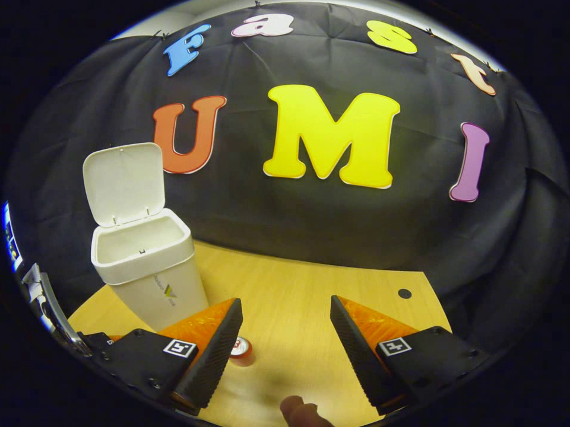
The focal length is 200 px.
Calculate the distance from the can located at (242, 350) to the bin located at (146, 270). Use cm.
23.1 cm
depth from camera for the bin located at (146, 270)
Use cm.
24.2 cm
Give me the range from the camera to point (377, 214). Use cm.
51.2 cm
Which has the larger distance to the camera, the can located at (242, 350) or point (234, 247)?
Point (234, 247)
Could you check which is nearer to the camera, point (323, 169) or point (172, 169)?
Point (323, 169)
